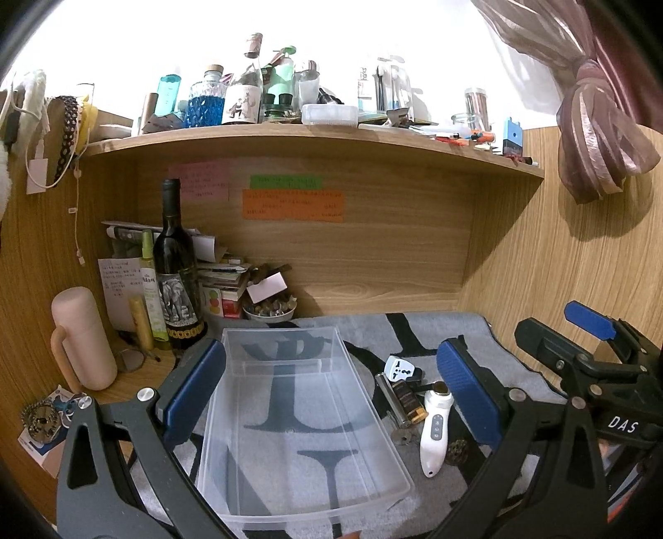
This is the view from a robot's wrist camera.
(1) If you stretched a string from the point at (x=299, y=91) straight to the point at (x=366, y=123), how long would it be, in centimeters?
Solution: 14.7 centimeters.
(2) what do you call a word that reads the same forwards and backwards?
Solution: a word that reads the same both ways is called a palindrome.
(3) Please tell me the depth of the point at (x=441, y=426) as seen from the camera. Give it in centimeters.
Solution: 24.8 centimeters.
(4) Work out how far the wine bottle located at (x=176, y=270) is from the camera's viewpoint. Give it in centimeters.
Solution: 32.1 centimeters.
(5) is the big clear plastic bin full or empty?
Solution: the clear plastic bin is empty.
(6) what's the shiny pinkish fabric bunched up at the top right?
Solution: a gathered curtain
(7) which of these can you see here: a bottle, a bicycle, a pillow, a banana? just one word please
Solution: bottle
